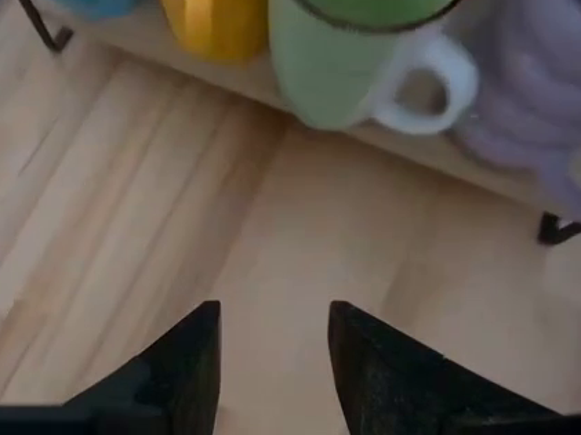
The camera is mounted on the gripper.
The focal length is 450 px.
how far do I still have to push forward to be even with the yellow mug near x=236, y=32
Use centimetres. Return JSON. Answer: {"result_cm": 19.4}
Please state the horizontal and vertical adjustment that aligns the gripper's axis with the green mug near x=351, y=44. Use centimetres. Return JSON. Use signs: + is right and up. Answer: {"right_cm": 3.8, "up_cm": 7.3}
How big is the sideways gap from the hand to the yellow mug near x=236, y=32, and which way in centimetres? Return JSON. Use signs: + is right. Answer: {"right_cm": -1.4}
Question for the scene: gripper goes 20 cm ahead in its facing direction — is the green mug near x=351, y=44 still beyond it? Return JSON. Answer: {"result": false}
